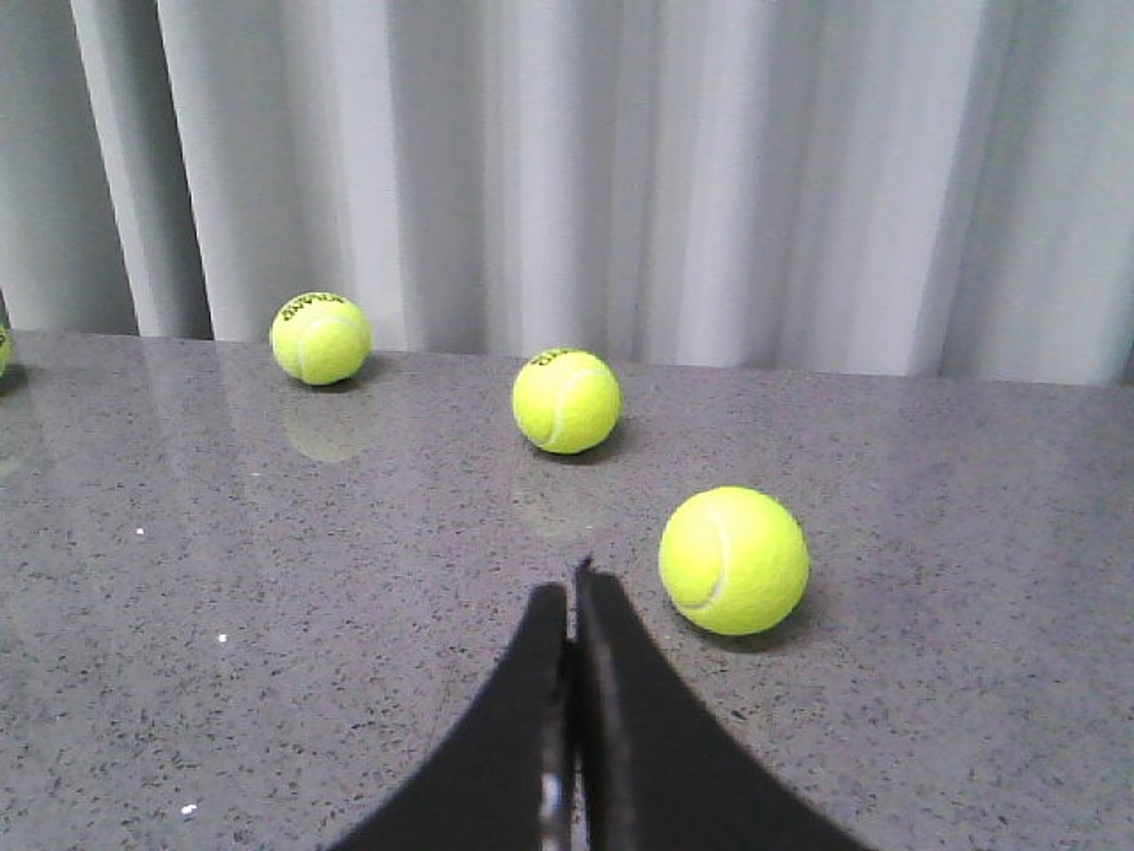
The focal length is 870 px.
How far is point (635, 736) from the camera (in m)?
0.08
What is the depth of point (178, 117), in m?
0.65
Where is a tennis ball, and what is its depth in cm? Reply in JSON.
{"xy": [736, 561], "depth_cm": 37.2}
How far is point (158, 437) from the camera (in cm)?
56.8
